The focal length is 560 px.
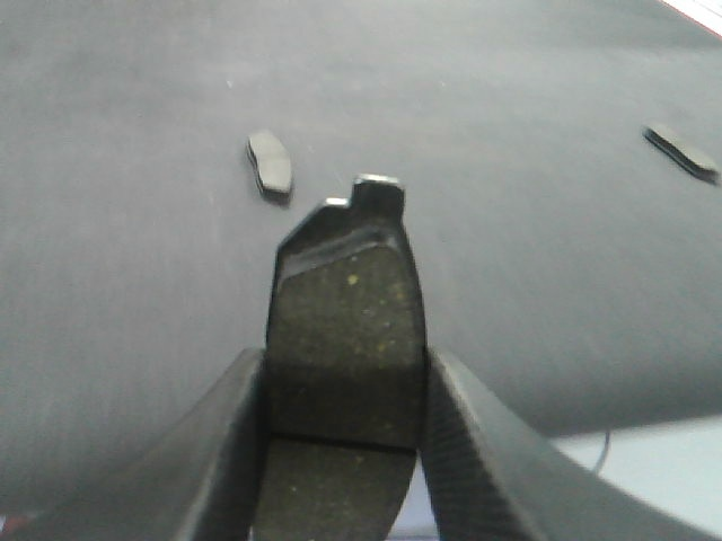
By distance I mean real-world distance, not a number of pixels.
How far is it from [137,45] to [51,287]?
424mm

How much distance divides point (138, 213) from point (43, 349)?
146 millimetres

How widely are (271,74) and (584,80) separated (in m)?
0.45

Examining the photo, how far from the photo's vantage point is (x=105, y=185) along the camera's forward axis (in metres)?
0.51

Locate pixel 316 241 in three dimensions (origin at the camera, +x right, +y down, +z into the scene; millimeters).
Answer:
(-6, -1, 118)

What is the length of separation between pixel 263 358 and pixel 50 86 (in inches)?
24.67

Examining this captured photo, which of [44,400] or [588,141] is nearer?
[44,400]

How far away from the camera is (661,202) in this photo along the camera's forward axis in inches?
23.23

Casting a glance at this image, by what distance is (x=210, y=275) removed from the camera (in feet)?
1.45

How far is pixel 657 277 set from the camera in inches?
19.86

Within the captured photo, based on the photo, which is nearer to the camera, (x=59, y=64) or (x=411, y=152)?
(x=411, y=152)

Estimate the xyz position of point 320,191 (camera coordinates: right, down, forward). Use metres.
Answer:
(-0.025, -0.053, 0.537)

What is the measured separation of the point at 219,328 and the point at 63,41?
51.0 centimetres

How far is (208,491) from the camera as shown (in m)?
0.07

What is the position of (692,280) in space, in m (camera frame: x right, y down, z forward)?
(0.312, 0.031, 0.508)

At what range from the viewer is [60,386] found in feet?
1.19

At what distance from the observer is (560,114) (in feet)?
2.34

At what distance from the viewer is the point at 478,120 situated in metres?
0.68

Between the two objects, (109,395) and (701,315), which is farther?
(701,315)

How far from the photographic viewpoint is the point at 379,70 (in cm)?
75.0

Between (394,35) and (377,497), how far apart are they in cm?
82.0

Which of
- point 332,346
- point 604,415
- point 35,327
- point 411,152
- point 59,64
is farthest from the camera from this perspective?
point 59,64

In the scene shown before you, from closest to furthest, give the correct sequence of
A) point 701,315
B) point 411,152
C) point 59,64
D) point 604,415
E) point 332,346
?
point 332,346
point 604,415
point 701,315
point 411,152
point 59,64
